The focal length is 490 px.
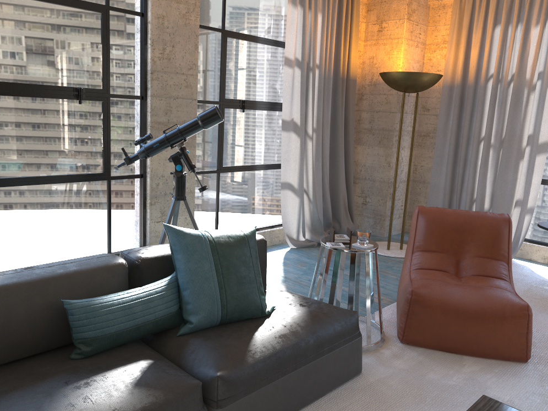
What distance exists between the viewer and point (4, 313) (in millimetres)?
1832

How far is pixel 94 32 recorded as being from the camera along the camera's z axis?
11.5 ft

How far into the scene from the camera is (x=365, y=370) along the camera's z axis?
8.89ft

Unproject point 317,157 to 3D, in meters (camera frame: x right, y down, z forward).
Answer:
(0.45, -0.50, 5.11)

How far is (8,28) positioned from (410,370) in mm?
3223

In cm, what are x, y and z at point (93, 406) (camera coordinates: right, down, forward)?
(-61, 68, 164)

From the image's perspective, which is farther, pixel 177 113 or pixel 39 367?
pixel 177 113

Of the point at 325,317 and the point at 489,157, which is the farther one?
the point at 489,157

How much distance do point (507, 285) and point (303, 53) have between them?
9.30ft

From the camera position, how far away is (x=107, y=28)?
3.56 meters

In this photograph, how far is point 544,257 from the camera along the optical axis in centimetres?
504

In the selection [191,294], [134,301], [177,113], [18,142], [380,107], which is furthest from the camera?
[380,107]

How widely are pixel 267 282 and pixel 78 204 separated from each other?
5.23 ft

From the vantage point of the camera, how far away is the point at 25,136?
329cm

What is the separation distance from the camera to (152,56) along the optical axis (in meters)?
3.78

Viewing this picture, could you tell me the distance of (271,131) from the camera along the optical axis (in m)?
4.96

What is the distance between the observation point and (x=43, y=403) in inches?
64.0

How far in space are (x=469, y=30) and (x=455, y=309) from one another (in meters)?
3.49

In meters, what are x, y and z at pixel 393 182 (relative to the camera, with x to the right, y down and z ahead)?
(1.39, -0.27, 5.69)

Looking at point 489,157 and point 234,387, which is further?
point 489,157

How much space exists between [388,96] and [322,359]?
3883 millimetres

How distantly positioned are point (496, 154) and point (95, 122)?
3886 millimetres

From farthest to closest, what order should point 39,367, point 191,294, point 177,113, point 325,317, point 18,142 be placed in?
point 177,113, point 18,142, point 325,317, point 191,294, point 39,367
